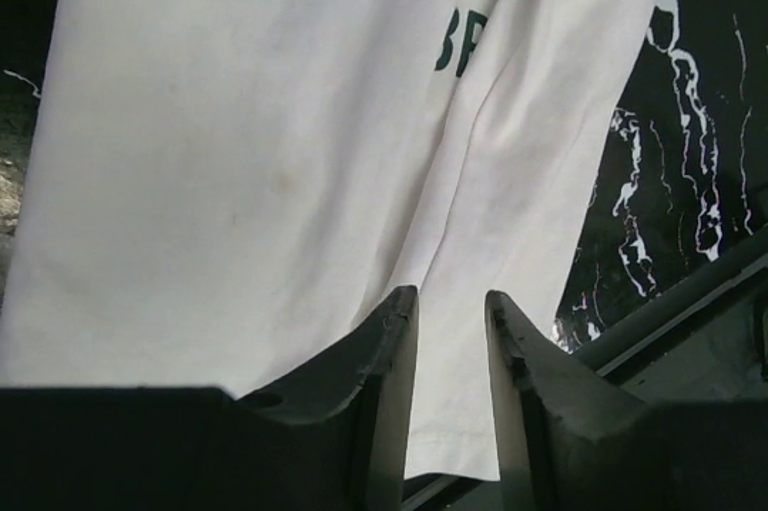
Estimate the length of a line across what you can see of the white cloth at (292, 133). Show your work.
True size ≈ 23.8 cm
Edge pixels: (45, 89), (590, 187)
Size in pixels = √((590 − 45)² + (187 − 89)²) = 554 px
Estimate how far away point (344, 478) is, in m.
0.06
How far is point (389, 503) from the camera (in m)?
0.10
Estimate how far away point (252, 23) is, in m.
0.20
